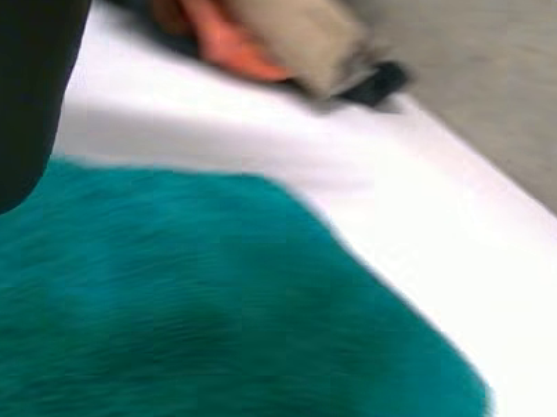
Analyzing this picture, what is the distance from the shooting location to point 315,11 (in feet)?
1.622

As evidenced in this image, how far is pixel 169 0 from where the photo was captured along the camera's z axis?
48.4 centimetres

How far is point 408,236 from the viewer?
0.402 metres

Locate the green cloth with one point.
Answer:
(165, 330)

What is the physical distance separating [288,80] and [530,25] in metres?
0.328

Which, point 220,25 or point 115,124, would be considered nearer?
point 115,124

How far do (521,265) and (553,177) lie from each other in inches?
9.20

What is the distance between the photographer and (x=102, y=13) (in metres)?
0.495

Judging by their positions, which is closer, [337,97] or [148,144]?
[148,144]

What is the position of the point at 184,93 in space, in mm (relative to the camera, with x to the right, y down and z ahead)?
(-74, -93, 438)

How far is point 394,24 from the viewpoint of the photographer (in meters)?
0.793

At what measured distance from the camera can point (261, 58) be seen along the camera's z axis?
1.661ft

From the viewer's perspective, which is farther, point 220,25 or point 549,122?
point 549,122

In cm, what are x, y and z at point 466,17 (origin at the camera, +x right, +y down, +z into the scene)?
(25.4, -25.9, 70.4)

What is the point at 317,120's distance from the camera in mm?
512

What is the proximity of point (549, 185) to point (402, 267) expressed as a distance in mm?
370

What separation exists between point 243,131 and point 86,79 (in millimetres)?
119

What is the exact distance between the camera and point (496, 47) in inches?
26.52
